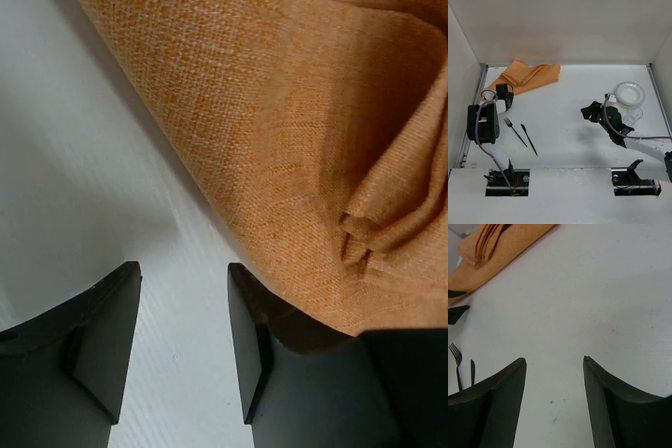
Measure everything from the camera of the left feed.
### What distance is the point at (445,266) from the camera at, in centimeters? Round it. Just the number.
21

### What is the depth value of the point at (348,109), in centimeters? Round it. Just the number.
19

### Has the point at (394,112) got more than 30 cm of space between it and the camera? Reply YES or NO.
NO.

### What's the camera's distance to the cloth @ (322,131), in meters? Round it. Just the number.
0.18

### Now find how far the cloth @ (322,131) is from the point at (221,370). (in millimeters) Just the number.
140

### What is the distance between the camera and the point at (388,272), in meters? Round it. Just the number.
0.22

